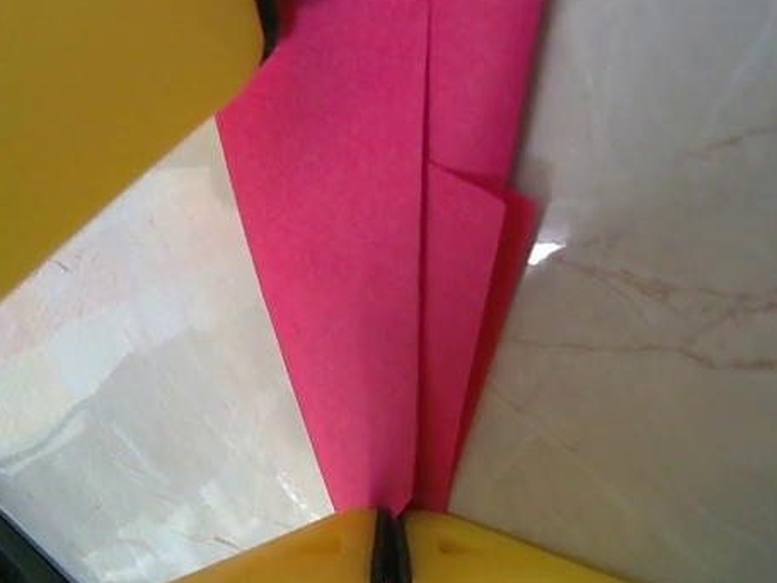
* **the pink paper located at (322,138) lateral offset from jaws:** 0.7 centimetres to the left.
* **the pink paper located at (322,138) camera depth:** 6.9 centimetres.
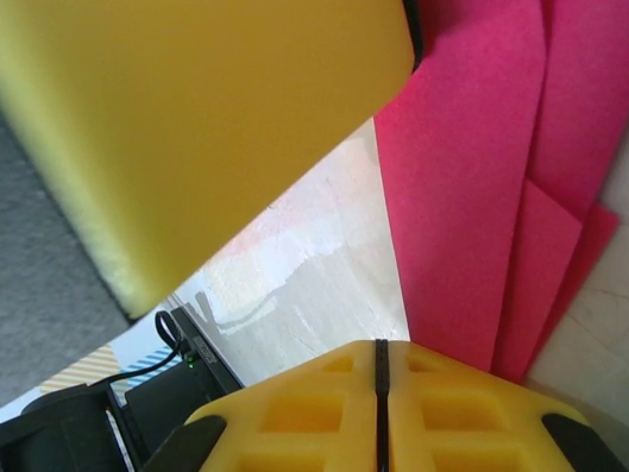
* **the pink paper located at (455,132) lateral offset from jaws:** 1.0 centimetres to the right.
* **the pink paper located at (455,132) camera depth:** 6.4 centimetres.
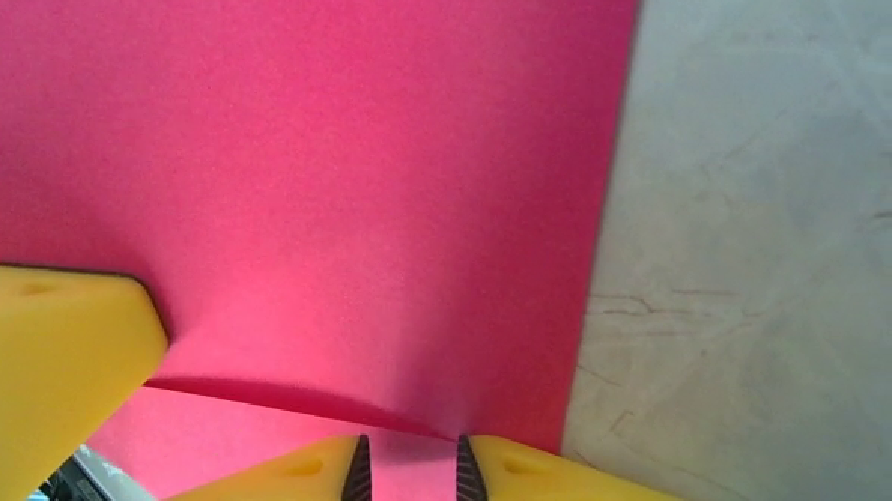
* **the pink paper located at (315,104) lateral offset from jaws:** 1.4 centimetres to the left.
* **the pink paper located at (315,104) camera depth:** 8.0 centimetres.
